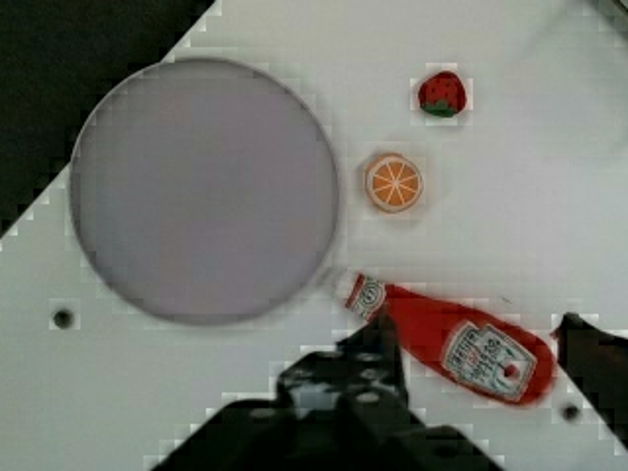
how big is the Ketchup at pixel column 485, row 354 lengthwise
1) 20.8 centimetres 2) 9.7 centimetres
1
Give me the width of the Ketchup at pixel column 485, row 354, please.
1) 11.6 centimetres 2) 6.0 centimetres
2
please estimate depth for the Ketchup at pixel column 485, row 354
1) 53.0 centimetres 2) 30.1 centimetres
1
